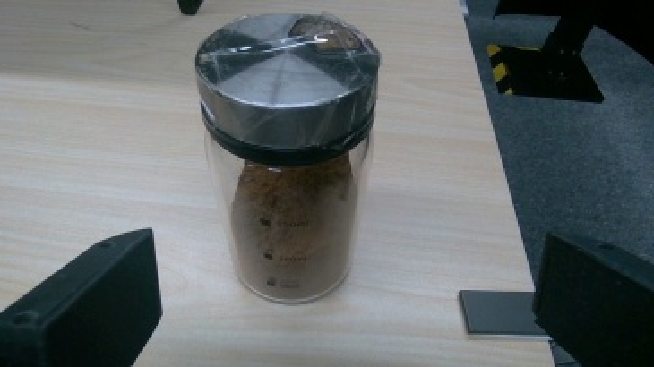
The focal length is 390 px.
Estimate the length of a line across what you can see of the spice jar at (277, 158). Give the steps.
Actual size ≈ 4.6 cm
Opposite edges: (208, 158), (368, 158)
Size in pixels = 368 - 208 = 160 px
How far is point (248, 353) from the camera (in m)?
0.146
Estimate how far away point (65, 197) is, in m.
0.195
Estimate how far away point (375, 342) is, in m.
0.149
